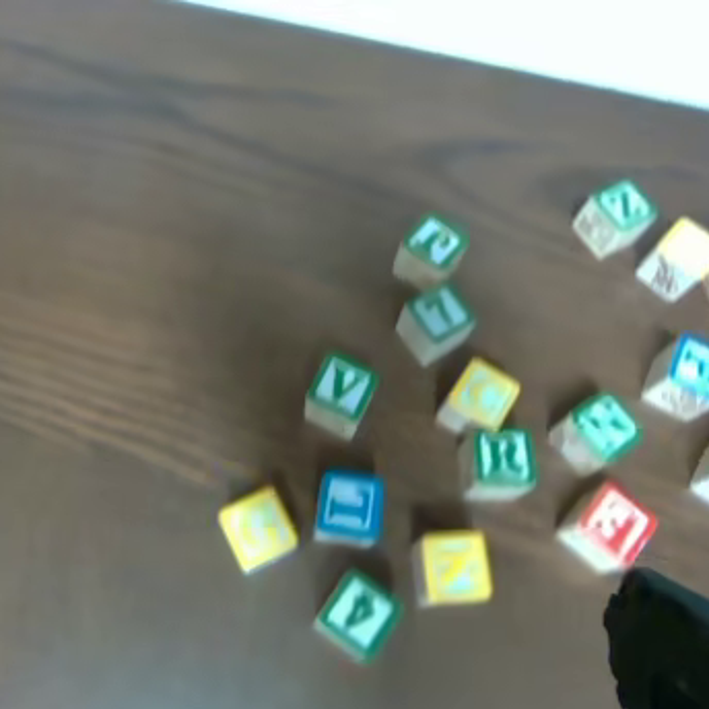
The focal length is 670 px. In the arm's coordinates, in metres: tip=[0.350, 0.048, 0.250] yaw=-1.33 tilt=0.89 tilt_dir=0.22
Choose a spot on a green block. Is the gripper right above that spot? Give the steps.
Green block: pixel (609, 429)
Going straight down, the gripper lands at: (260, 658)
Error right in the image ~ 0.179 m
Error up in the image ~ 0.109 m
Image right, in the arm's axes = (cos(yaw), sin(yaw)) = (cos(-1.33), sin(-1.33)) = (0.238, -0.971)
Image up, in the arm's axes = (-sin(yaw), cos(yaw)) = (0.971, 0.238)
Move = error right * image right + error up * image up = 0.179 * (0.238, -0.971) + 0.109 * (0.971, 0.238) = (0.148, -0.148) m
Goal = tip + move = (0.350, 0.048) + (0.148, -0.148) = (0.498, -0.100) m
Length of the move = sqrt(0.148**2 + (-0.148)**2) = 0.209 m
Lined up (within 0.02 m)? 0.209 >= 0.02, so no
